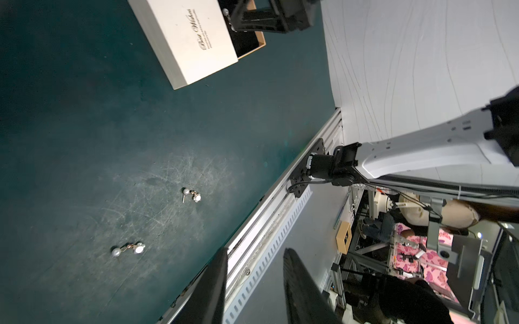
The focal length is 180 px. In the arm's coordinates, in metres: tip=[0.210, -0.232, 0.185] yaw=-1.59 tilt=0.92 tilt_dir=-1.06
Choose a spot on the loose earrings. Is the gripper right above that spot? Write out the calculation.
Loose earrings: at (192, 194)
Where the gripper would land: (142, 197)
Offset right in the picture ≈ 0.061 m
Offset up in the picture ≈ -0.009 m
Picture right, in the arm's axes = (cos(yaw), sin(yaw)) = (cos(-1.59), sin(-1.59)) = (-0.019, -1.000)
Picture up, in the arm's axes = (-sin(yaw), cos(yaw)) = (1.000, -0.019)
Move = offset right × picture right + offset up × picture up = 0.061 × (-0.019, -1.000) + (-0.009) × (1.000, -0.019) = (-0.010, -0.061) m
Goal = tip + move = (0.210, -0.232) + (-0.010, -0.061) = (0.200, -0.293) m
Distance to move = √((-0.010)² + (-0.061)²) = 0.062 m
Lined up (within 0.02 m)? 0.062 ≥ 0.02, so no
